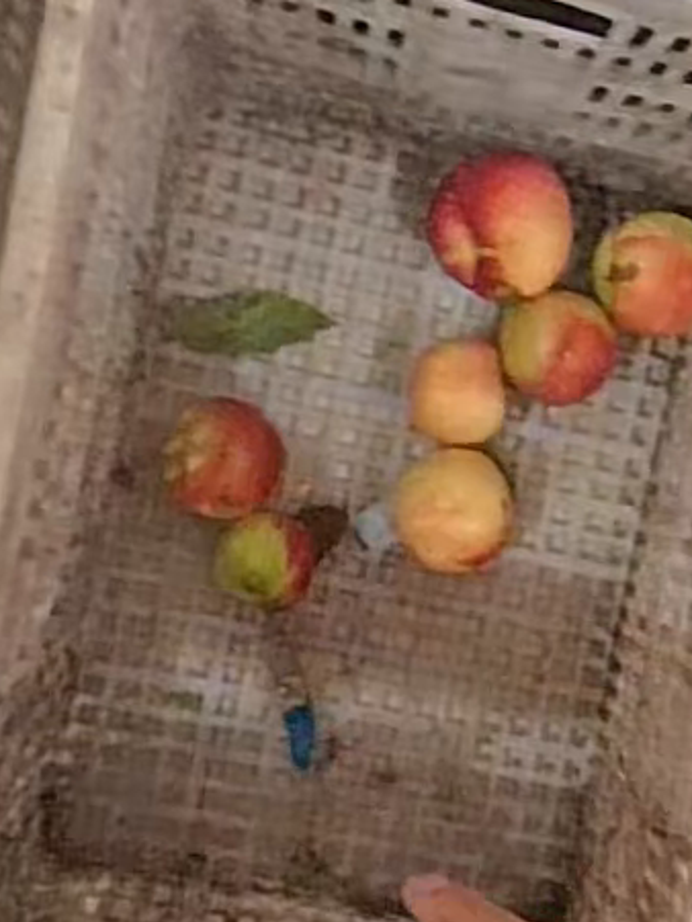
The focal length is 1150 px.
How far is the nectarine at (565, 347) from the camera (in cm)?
66.0
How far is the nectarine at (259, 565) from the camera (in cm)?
64.9
